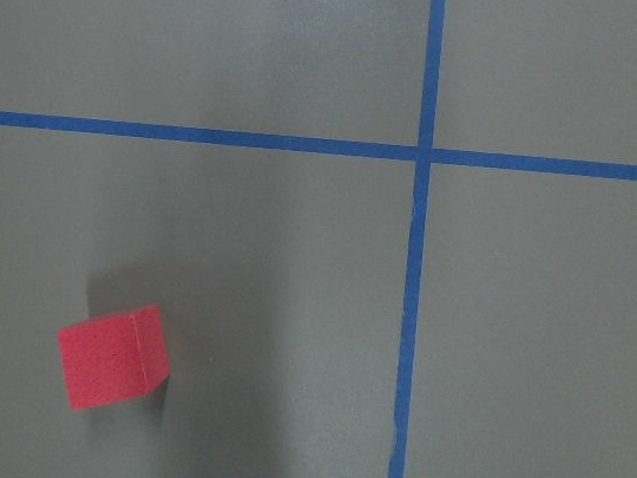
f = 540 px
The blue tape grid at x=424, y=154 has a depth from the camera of 38 cm.
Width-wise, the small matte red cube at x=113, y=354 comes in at 7 cm.
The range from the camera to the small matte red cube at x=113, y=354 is 33 cm.
